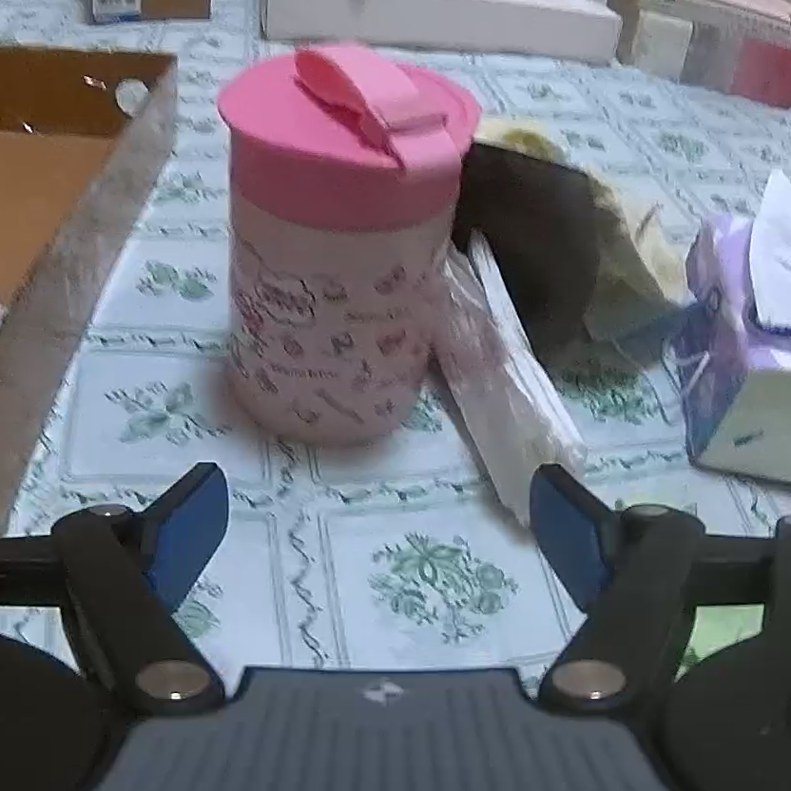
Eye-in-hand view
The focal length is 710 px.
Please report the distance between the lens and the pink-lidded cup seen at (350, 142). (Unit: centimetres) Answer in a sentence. The pink-lidded cup seen at (350, 142) sits 21.2 cm from the camera.
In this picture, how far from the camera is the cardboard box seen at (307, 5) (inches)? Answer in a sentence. From where the picture was taken, the cardboard box seen at (307, 5) is about 23.9 in away.
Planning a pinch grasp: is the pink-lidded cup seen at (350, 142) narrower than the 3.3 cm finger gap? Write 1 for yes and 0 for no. 0
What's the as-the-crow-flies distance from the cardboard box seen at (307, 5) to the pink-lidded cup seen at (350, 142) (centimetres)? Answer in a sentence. As the crow flies, the cardboard box seen at (307, 5) to the pink-lidded cup seen at (350, 142) is 45.9 cm.
